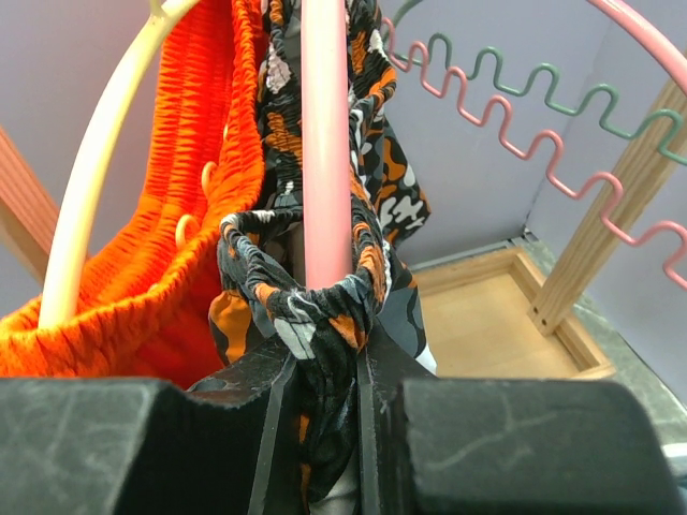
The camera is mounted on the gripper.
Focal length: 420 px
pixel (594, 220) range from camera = 48.8 centimetres
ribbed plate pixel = Ribbed plate not visible
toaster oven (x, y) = No toaster oven visible
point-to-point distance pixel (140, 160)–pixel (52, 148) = 8.4 centimetres
